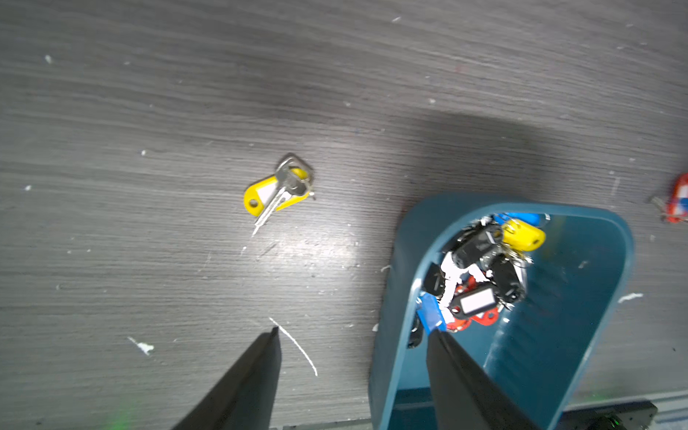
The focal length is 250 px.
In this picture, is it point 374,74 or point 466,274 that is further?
point 466,274

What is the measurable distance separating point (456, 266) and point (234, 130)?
19.8 cm

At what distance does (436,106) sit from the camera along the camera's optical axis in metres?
0.175

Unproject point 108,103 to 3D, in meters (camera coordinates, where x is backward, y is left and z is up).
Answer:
(-0.143, 0.137, 0.060)

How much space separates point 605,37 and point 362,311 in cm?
27.8

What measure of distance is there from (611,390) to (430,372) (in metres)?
0.449

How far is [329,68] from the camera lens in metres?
0.156

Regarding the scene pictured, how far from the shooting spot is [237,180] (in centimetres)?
16.9

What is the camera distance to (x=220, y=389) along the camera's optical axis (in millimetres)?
67

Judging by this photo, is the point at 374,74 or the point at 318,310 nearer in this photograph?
the point at 374,74

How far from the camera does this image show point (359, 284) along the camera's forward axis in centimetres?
21.3

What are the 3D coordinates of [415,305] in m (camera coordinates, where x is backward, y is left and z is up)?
(-0.143, -0.041, -0.049)

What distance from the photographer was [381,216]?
195 millimetres

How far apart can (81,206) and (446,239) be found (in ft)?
0.736

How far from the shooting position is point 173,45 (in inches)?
5.48

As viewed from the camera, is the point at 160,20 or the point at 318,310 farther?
the point at 318,310

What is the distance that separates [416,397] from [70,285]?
31.3 cm

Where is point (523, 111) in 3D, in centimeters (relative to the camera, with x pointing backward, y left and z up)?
(-18.7, -13.9, 7.5)

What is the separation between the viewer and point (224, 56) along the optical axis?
0.145 m

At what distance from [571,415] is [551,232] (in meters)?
0.291

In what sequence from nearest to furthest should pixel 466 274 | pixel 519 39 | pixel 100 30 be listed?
pixel 100 30, pixel 519 39, pixel 466 274

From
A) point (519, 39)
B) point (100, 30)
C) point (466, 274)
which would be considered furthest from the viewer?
point (466, 274)

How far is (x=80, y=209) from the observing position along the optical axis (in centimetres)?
15.9
